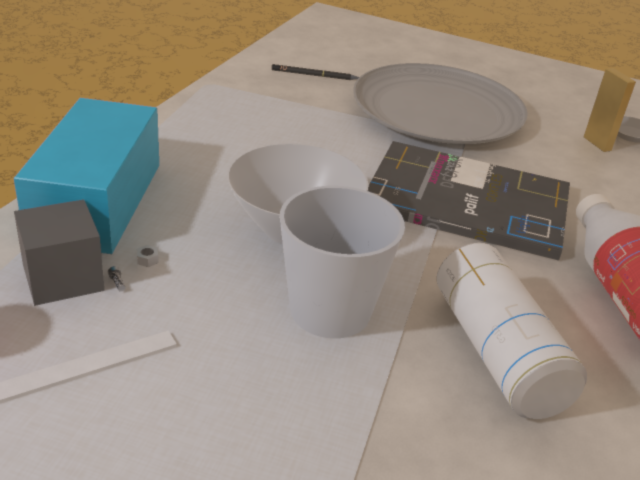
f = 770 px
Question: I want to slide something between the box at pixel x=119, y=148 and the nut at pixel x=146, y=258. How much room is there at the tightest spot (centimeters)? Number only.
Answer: 2

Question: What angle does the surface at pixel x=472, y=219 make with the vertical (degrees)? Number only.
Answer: 90

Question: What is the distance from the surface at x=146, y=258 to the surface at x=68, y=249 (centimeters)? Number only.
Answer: 7

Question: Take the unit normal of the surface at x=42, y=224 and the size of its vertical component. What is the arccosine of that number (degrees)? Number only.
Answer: 0

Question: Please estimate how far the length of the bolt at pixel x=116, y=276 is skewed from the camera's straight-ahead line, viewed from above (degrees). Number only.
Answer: 31

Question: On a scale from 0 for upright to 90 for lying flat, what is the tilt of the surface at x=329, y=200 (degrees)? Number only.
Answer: 9

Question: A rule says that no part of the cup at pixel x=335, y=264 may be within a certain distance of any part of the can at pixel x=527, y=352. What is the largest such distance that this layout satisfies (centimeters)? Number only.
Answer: 5

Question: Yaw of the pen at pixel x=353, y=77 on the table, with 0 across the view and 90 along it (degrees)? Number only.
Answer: 6

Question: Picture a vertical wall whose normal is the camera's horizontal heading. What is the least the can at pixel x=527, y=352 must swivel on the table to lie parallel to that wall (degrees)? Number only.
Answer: 75

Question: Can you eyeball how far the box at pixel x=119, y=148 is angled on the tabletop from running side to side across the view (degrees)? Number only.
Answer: 85

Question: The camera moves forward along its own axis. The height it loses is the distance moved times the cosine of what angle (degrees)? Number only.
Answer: 54

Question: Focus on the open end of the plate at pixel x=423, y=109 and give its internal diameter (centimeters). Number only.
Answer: 19

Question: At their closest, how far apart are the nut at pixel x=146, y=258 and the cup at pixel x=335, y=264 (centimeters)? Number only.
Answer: 11

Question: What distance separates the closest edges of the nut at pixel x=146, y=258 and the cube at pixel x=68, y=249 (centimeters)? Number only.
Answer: 3

